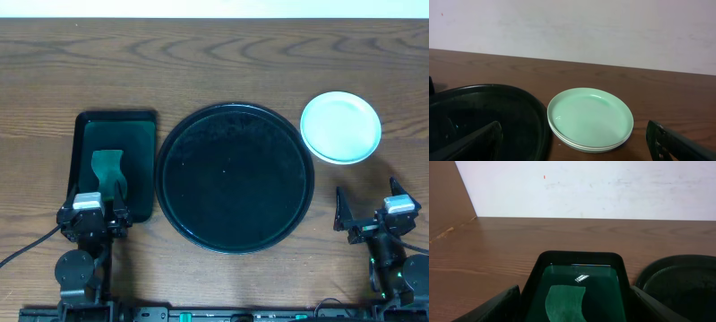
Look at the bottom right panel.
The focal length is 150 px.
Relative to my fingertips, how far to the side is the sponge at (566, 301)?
0.5in to the left

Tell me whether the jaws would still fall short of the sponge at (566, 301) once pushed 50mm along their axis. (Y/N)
Y

